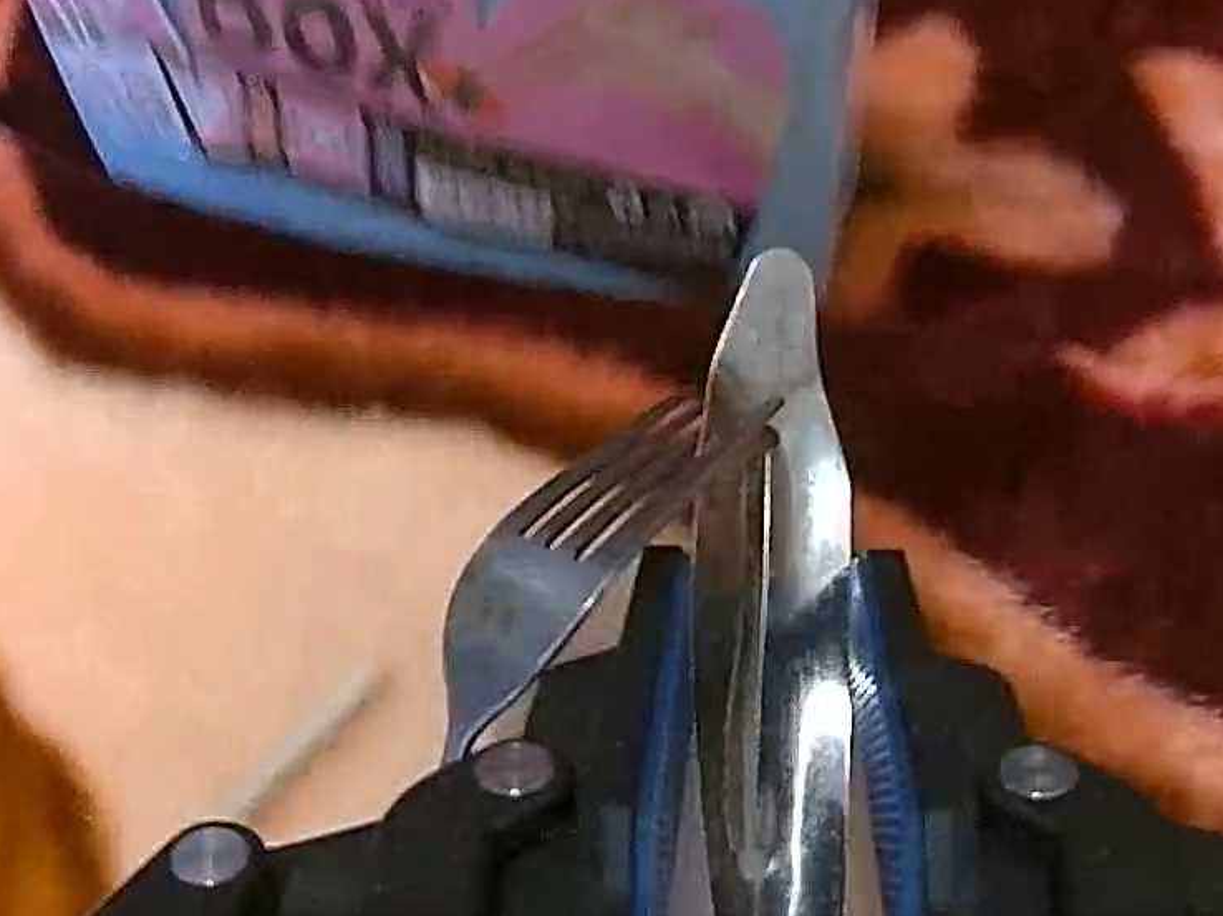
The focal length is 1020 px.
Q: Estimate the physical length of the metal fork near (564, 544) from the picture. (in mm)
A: 50 mm
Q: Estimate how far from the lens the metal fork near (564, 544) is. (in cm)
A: 12.4 cm
